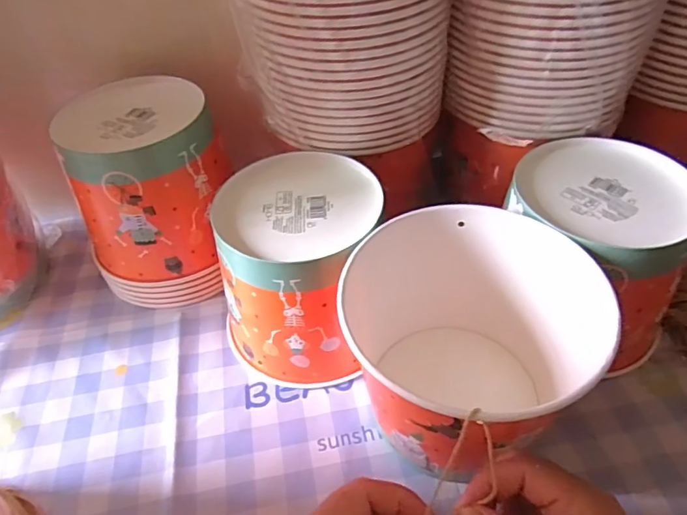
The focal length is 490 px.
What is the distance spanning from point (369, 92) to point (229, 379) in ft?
0.864

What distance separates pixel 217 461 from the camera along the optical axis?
1.228 ft

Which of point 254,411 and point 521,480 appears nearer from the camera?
point 521,480

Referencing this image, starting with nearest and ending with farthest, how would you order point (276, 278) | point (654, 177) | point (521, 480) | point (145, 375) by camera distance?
point (521, 480) < point (276, 278) < point (654, 177) < point (145, 375)

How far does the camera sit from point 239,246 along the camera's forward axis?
1.155 feet

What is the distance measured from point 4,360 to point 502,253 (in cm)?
44.7

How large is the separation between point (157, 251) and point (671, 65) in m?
0.472

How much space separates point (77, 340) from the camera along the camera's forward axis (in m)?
0.462

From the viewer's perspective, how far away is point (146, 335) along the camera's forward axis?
462mm

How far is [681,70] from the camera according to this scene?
41.4cm

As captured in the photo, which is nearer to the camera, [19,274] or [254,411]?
[254,411]

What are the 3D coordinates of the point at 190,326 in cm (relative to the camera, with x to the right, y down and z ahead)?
(-14.5, 6.5, 46.5)

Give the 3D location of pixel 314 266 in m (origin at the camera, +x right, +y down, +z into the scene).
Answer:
(-0.020, 0.007, 0.345)

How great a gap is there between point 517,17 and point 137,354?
418mm

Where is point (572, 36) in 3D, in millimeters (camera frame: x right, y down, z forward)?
(164, -159, 353)

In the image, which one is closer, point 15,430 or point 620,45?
point 620,45

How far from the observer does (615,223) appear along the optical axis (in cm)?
35.0

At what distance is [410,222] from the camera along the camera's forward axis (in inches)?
13.81

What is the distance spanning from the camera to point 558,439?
37.1 cm

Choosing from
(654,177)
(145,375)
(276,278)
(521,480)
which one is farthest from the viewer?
(145,375)

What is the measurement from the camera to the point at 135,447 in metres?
0.385

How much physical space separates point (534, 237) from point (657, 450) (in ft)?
0.602

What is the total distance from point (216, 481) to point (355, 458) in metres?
0.104
